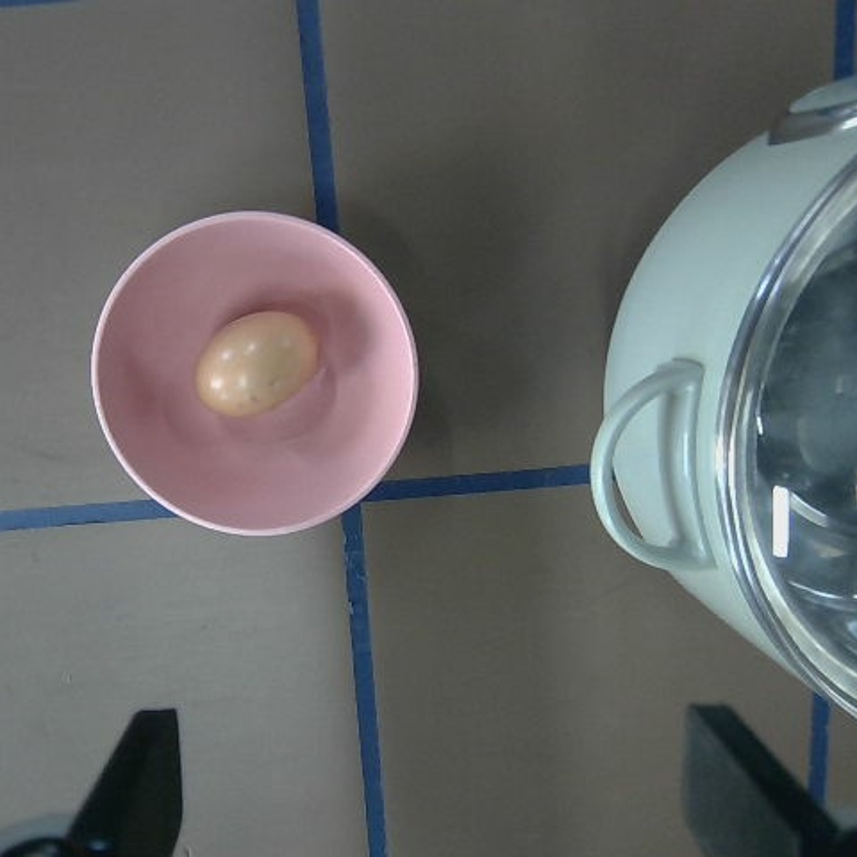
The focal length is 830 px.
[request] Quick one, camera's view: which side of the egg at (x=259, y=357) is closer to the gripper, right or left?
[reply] right
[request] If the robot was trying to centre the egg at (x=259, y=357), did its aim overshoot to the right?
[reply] yes
